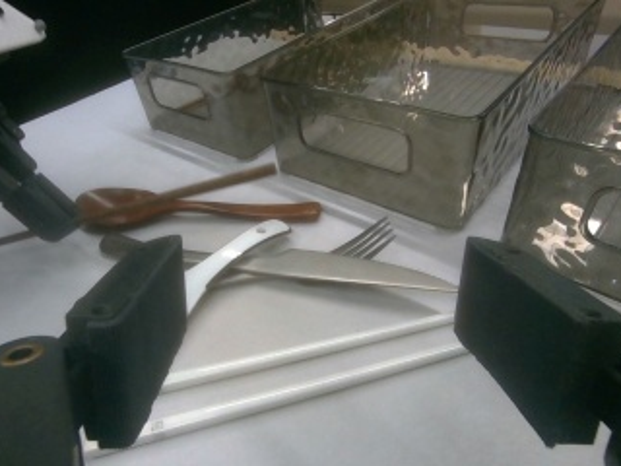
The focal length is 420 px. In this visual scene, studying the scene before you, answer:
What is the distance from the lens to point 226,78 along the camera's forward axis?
1.012 ft

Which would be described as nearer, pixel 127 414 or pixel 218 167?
pixel 127 414

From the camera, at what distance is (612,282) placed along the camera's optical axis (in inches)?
8.17

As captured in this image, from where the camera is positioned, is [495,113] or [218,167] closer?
[495,113]

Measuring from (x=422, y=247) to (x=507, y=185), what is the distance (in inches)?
3.42

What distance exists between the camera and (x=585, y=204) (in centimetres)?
19.5

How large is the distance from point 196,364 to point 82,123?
14.48 inches

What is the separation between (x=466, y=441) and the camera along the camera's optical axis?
172mm

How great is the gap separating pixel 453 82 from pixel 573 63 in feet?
0.36

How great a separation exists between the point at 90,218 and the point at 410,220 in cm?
22.3

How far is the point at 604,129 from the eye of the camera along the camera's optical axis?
339mm

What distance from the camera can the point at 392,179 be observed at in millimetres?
267

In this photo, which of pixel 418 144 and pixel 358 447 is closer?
pixel 358 447

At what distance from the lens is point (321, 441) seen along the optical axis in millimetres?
176

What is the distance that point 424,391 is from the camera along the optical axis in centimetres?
18.9

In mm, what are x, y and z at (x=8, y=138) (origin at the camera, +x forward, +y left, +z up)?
(249, 188, 59)

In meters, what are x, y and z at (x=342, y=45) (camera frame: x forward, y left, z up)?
(0.355, -0.026, 0.157)

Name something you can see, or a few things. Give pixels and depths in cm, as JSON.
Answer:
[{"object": "fork", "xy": [367, 235], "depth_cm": 26.0}, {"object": "knife", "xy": [328, 268], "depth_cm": 23.3}]
